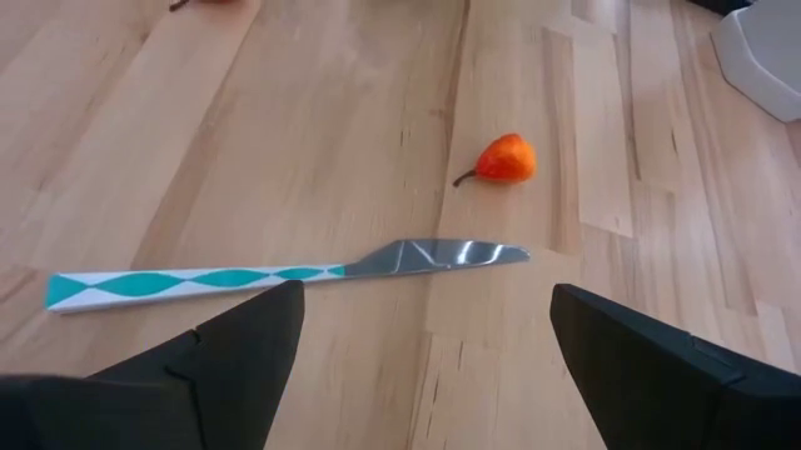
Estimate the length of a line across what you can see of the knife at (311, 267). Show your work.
Actual span ≈ 22.8 cm
Endpoints: (47, 294), (522, 247)
Span in pixels = √((522 - 47)² + (294 - 247)²) = 477 px
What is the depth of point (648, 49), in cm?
36.3
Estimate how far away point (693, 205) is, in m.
0.30
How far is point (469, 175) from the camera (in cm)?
24.9
